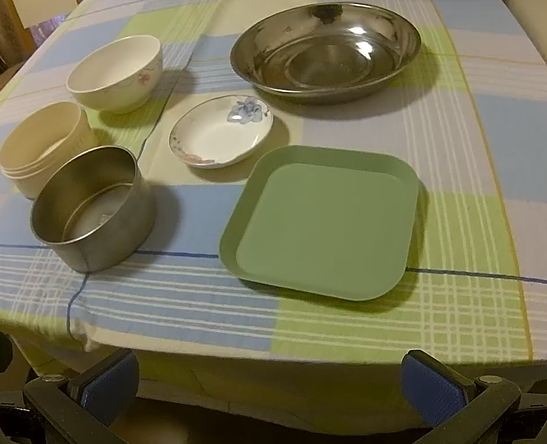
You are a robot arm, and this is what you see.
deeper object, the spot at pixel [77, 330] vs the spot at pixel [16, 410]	the spot at pixel [77, 330]
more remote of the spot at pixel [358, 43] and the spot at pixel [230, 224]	the spot at pixel [358, 43]
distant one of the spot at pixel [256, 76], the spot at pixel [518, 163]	the spot at pixel [256, 76]
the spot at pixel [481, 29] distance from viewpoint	48.8 centimetres
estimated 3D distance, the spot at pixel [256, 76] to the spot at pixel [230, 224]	21.2 centimetres
